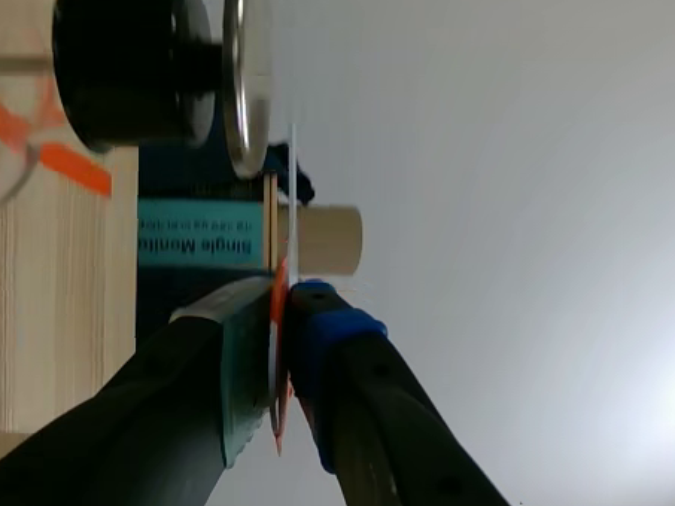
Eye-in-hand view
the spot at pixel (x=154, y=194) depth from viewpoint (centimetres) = 58.9
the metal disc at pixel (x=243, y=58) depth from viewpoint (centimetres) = 12.2
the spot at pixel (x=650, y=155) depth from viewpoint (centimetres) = 102.6
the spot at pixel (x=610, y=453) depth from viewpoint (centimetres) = 164.0
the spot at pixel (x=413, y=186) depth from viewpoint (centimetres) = 107.6
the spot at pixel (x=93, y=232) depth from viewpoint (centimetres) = 43.6
